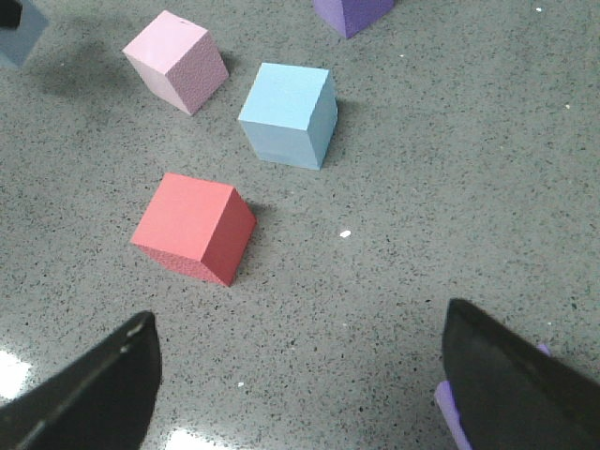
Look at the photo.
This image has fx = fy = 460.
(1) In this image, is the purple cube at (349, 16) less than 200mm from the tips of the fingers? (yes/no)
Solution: No
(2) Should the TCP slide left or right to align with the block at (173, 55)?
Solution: Left
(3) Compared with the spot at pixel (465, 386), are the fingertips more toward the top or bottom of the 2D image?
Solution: Top
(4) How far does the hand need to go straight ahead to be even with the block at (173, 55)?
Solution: 34.3cm
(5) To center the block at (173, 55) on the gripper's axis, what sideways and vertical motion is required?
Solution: 11.7cm to the left, 5.8cm up
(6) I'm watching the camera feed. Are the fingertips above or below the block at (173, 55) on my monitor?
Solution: Below
